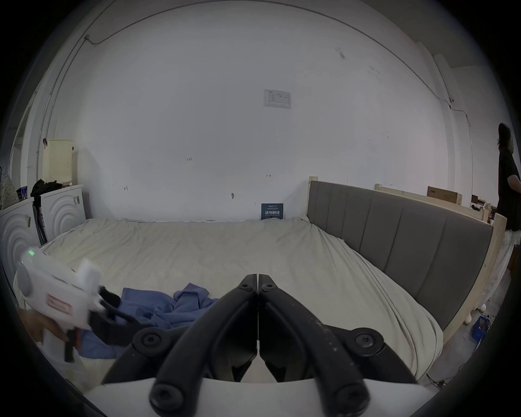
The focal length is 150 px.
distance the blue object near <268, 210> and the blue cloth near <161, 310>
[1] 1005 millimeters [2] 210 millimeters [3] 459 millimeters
1

